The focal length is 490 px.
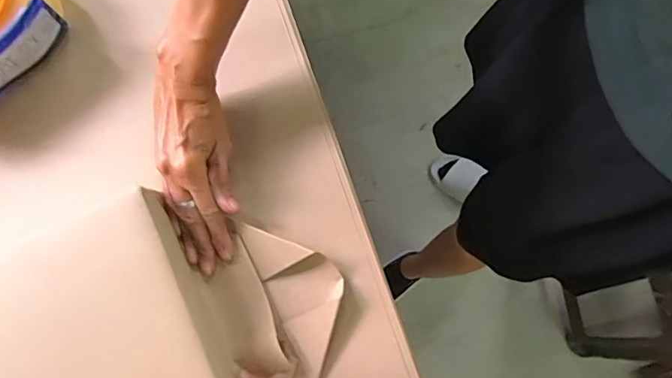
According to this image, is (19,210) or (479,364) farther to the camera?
(479,364)

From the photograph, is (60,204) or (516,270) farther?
(516,270)

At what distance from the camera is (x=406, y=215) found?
4.206 ft

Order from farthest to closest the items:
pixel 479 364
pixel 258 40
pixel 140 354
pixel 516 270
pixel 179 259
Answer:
1. pixel 479 364
2. pixel 516 270
3. pixel 258 40
4. pixel 179 259
5. pixel 140 354

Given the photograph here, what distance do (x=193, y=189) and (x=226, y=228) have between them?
4.3 centimetres

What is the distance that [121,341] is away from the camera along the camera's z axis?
360mm

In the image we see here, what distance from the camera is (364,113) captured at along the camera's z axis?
52.90 inches

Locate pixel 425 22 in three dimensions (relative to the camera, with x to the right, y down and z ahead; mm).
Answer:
(263, -487, 1395)

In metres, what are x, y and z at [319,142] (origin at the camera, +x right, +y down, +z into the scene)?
(-0.015, -0.043, 0.442)

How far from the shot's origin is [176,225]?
0.424 meters

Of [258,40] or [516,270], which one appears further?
[516,270]

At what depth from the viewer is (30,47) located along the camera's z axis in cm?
42.7

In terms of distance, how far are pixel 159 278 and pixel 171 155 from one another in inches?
3.69

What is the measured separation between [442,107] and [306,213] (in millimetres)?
1009

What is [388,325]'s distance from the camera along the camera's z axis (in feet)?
1.343

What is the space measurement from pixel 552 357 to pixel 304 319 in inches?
40.94

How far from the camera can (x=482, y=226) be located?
64.7 centimetres

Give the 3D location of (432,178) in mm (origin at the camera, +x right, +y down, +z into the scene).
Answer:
(257, -29, 1284)

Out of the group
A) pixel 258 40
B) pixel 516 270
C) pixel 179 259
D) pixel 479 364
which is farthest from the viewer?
pixel 479 364

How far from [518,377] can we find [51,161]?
1.146 m

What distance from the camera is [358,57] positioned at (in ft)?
4.465

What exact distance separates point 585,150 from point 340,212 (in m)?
0.242

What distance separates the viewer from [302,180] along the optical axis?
43.7cm
